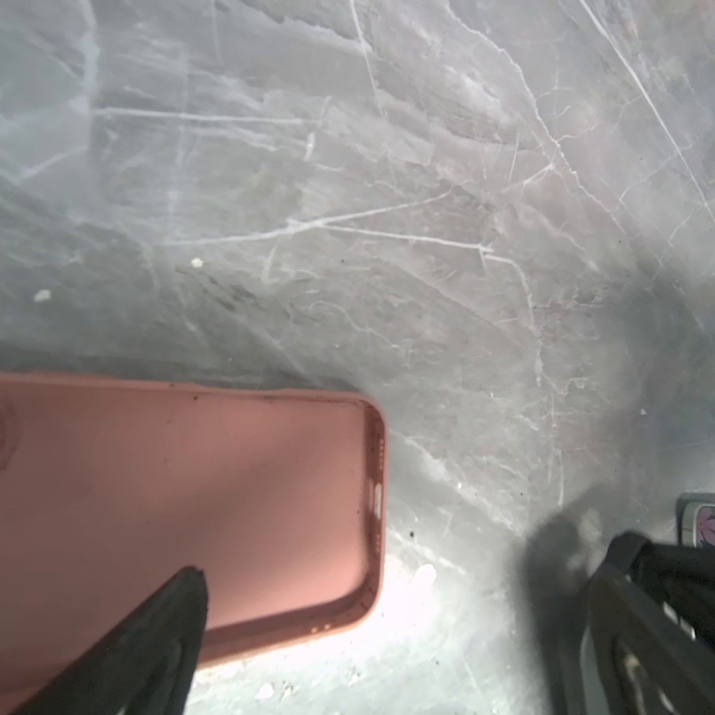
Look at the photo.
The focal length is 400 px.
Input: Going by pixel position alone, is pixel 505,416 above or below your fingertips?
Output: above
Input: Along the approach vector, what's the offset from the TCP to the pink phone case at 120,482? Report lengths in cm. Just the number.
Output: 2.6
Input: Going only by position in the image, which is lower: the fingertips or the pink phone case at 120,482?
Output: the fingertips
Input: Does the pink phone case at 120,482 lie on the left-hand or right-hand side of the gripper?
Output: left
